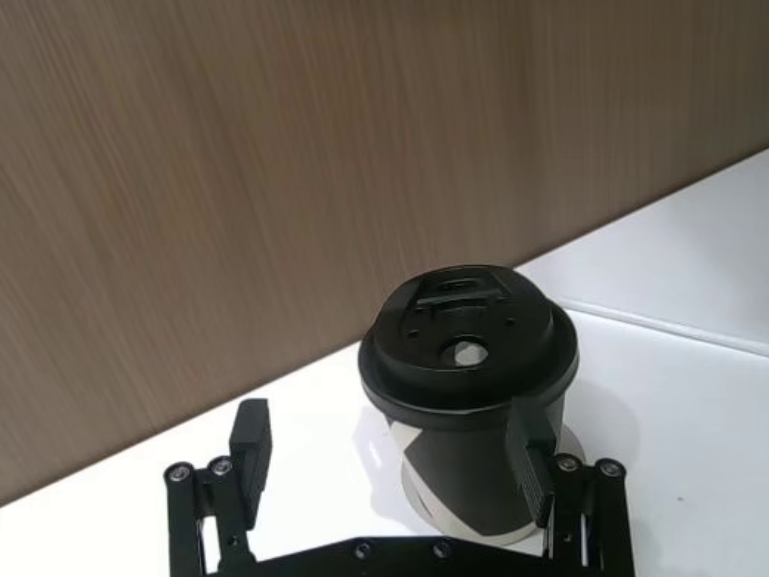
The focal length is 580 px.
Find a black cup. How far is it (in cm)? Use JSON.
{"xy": [466, 352], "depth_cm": 21.6}
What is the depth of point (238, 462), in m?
0.158
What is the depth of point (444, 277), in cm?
25.7
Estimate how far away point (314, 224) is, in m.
0.382
